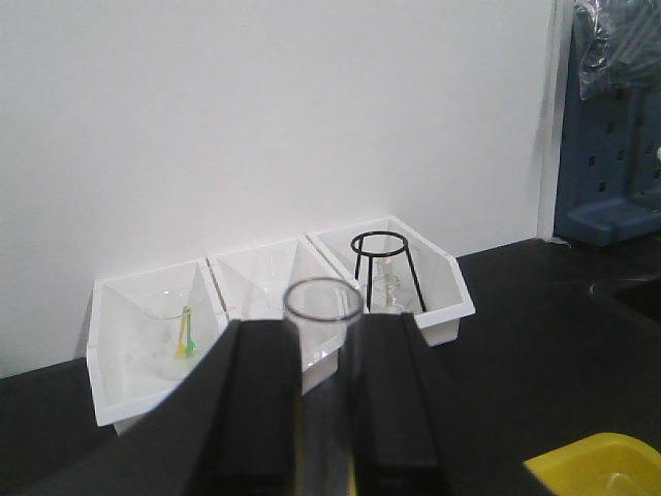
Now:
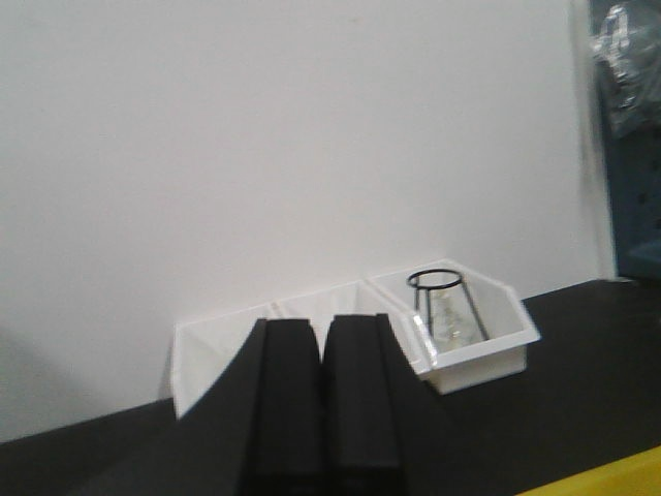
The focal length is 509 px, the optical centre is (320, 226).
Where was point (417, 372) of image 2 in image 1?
hidden
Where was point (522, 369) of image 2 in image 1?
[453, 338]
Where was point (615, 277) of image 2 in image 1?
[551, 237]
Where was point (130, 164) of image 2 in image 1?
[32, 98]
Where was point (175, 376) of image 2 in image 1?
[89, 352]
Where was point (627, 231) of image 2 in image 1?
[571, 193]
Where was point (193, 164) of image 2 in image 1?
[111, 102]
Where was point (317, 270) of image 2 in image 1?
[254, 224]
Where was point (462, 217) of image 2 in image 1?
[411, 173]
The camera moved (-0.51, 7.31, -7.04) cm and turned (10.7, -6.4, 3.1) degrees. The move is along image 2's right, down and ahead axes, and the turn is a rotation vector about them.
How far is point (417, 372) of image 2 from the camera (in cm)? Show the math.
Match in image 1: hidden, so can't triangulate
Depth ≈ 65.1 cm
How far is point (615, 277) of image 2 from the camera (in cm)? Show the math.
Match in image 1: (551, 237)
Lens distortion: small
Corrected for the turn = (551, 237) rotated by (-10.7, 6.4, -3.1) degrees = (632, 322)
Parallax in y = 322 − 277 = 45 px
Pixels from centre = 322 − 226 = 96 px
Depth = (focal length × move down − pixels from centre × move ahead) / parallax = (509 × 7.31 − 96 × (-7.04)) / 45 = (3720.79 − (-675.84)) / 45 = 4396.63 / 45 = 97.7 cm
